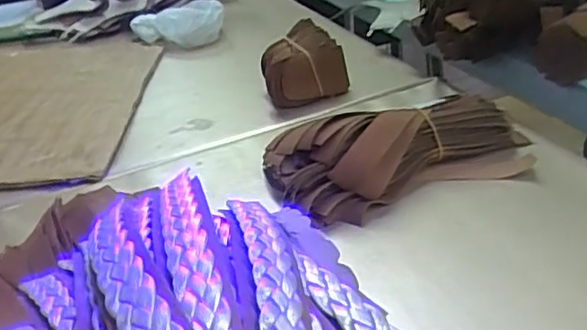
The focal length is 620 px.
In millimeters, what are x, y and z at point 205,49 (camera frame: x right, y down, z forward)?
(-92, -120, 643)

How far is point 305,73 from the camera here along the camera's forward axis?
0.523m

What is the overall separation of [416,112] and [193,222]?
26.1 centimetres

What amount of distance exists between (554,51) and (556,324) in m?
0.227

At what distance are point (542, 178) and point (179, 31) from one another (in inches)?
16.77

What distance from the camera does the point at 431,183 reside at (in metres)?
0.423

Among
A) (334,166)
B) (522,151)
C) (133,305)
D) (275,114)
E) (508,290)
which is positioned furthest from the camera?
(275,114)

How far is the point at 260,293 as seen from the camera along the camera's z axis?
172mm

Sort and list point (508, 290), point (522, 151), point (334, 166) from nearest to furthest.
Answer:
point (508, 290)
point (334, 166)
point (522, 151)

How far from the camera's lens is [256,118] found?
51.7 cm

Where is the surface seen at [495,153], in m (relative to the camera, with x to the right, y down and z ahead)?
(0.143, -0.008, 0.438)

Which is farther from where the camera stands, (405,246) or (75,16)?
(75,16)

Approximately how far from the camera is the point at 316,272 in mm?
190

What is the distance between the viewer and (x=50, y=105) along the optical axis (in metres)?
0.574

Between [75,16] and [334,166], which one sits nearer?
[334,166]

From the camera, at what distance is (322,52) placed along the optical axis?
523 millimetres

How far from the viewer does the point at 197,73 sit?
24.62 inches

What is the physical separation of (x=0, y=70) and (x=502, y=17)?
1.612 ft

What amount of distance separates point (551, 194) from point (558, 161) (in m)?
0.038

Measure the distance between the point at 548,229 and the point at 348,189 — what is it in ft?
0.409

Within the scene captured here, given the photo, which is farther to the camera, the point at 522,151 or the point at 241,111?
the point at 241,111

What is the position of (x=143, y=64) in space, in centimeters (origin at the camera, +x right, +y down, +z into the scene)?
(-15.9, -10.7, 65.4)

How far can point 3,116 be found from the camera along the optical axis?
1.829 ft
